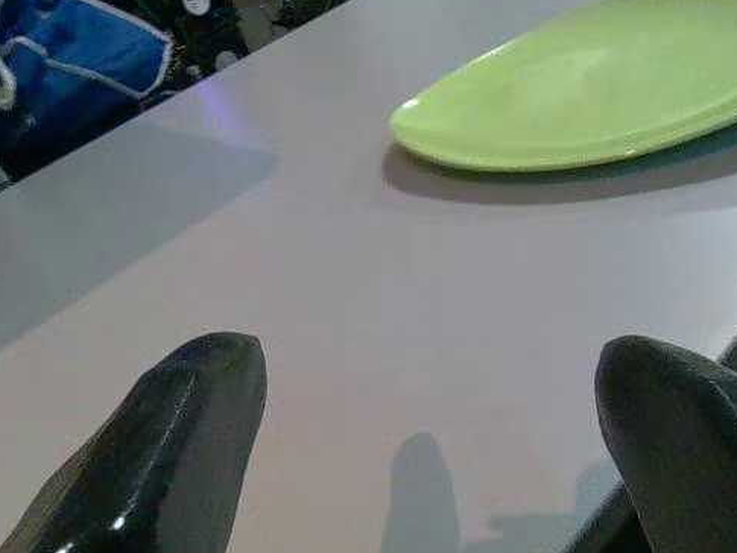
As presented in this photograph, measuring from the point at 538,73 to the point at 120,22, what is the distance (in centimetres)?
68.3

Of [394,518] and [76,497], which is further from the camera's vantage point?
[394,518]

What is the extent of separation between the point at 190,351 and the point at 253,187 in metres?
0.341

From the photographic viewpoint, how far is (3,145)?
0.772m

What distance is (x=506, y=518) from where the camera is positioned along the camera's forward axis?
0.524 ft

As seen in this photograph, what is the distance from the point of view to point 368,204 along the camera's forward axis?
1.106ft

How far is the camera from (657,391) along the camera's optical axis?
8.2cm

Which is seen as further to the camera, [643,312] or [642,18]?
[642,18]

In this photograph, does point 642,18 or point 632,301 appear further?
point 642,18

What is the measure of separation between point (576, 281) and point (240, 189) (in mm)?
263

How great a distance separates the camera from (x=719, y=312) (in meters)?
0.190

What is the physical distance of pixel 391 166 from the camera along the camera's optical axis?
36.4cm

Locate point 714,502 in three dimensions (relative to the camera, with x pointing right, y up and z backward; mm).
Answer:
(39, -26, -68)

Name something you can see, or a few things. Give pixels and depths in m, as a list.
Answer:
- green plate (625,72): 0.348 m

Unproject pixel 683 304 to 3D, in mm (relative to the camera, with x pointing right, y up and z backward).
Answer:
(102, -9, -198)

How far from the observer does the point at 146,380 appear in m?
0.080

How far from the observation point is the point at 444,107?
39.2 centimetres
